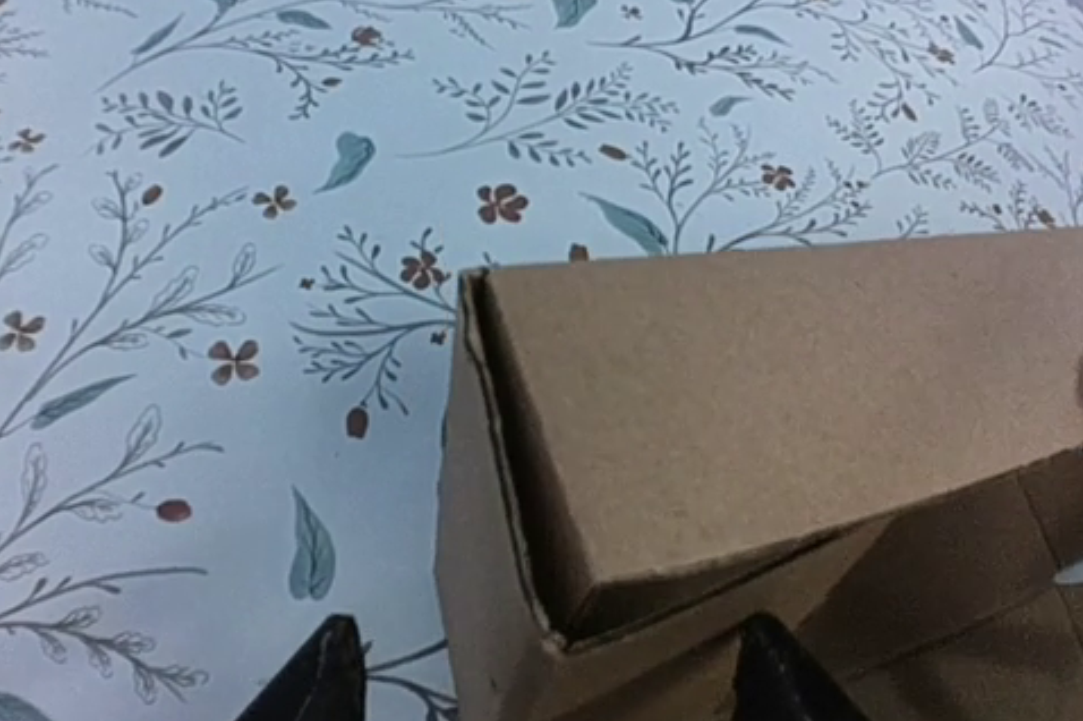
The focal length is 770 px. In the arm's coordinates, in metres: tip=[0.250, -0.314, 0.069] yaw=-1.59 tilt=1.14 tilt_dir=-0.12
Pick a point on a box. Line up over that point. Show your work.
Box: at (689, 440)
Going straight down, the gripper lands at: (552, 658)
Error right in the picture ≈ 0.010 m
Error up in the picture ≈ 0.020 m
Picture right, in the arm's axes = (cos(yaw), sin(yaw)) = (cos(-1.59), sin(-1.59)) = (-0.019, -1.000)
Picture up, in the arm's axes = (-sin(yaw), cos(yaw)) = (1.000, -0.019)
Move = error right · picture right + error up · picture up = 0.010 · (-0.019, -1.000) + 0.020 · (1.000, -0.019) = (0.020, -0.010) m
New position = tip + move = (0.250, -0.314) + (0.020, -0.010) = (0.270, -0.324) m
Length of the move = √(0.020² + (-0.010)²) = 0.022 m
Lined up before the move (within 0.02 m)? 0.022 ≥ 0.02, so no
